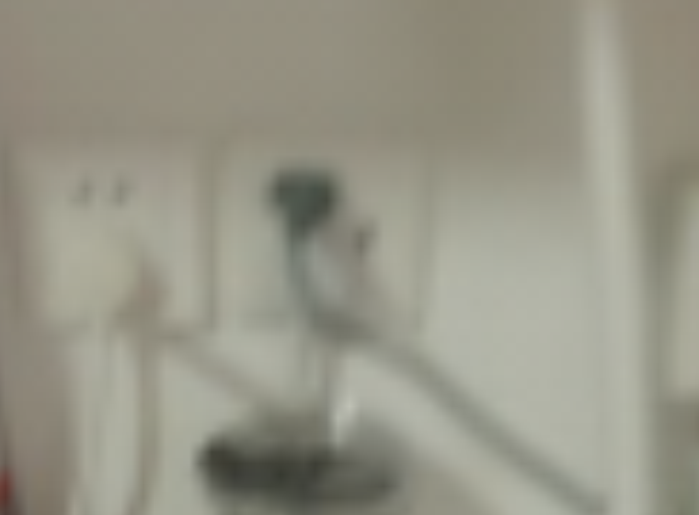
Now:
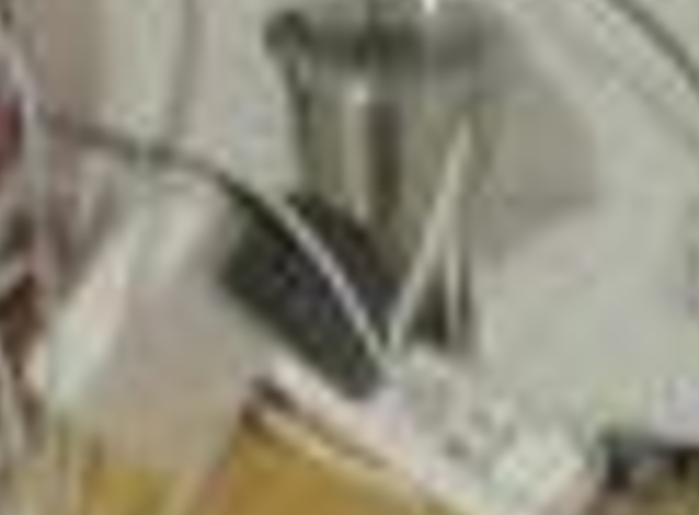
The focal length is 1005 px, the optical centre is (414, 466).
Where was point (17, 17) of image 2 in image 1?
[3, 419]
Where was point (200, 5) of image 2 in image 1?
[156, 416]
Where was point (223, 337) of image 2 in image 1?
out of view
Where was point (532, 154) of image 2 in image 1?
out of view
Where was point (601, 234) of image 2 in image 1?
out of view
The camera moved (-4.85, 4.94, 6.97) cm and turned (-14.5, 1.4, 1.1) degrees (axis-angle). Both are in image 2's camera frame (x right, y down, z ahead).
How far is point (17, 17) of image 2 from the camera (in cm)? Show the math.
Same point in image 1: (3, 419)
Lens distortion: too large to triangulate
Estimated depth: about 37.8 cm
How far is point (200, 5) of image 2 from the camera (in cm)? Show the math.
Same point in image 1: (156, 416)
Lens distortion: too large to triangulate
Estimated depth: about 37.8 cm
